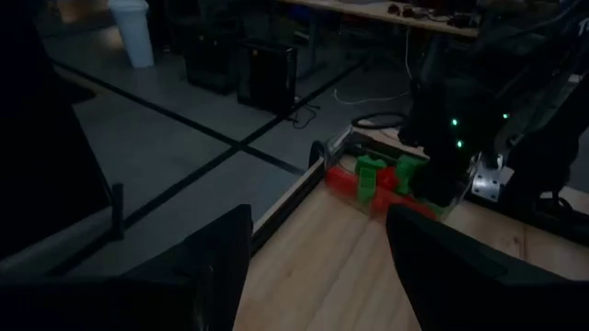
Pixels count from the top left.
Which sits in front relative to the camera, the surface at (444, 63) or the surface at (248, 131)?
the surface at (248, 131)
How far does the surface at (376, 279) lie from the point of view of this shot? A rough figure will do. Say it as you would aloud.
forty-seven centimetres
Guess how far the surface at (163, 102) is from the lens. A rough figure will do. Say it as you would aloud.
two hundred sixty-five centimetres
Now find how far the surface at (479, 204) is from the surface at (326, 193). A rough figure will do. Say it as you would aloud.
thirty-two centimetres
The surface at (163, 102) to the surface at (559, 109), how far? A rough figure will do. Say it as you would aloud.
two hundred seventy-four centimetres
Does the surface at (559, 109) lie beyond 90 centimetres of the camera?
no
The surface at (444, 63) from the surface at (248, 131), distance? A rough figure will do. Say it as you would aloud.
two hundred one centimetres
